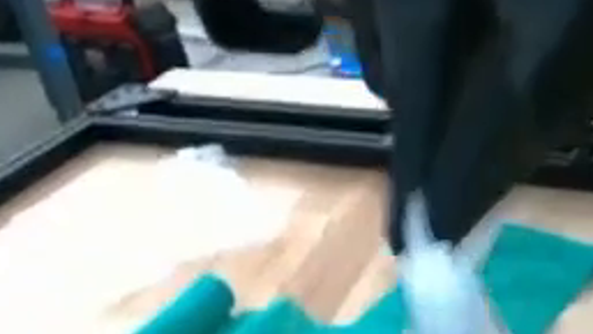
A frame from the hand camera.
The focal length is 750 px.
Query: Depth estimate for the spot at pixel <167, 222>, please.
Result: around 0.577 meters
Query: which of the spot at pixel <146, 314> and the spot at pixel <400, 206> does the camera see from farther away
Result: the spot at pixel <146, 314>
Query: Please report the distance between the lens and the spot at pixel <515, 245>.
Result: around 0.471 meters
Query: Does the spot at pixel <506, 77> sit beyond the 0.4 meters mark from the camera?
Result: nope
